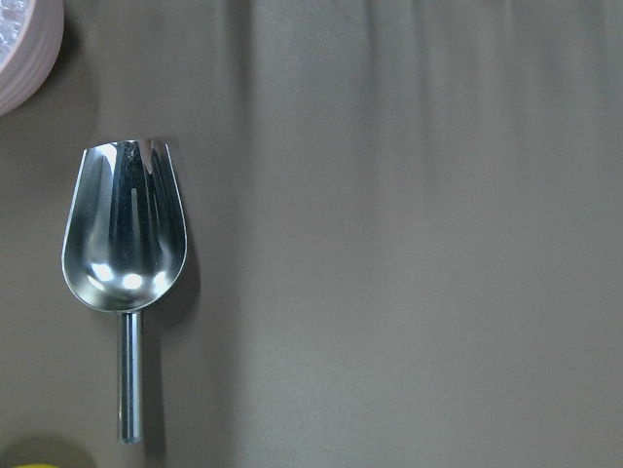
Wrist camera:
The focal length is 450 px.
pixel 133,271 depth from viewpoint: 362 millimetres
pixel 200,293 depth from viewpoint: 386 millimetres
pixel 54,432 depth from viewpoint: 383 millimetres
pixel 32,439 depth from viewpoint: 383 millimetres
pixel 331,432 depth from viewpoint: 381 millimetres
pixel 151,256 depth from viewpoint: 364 millimetres
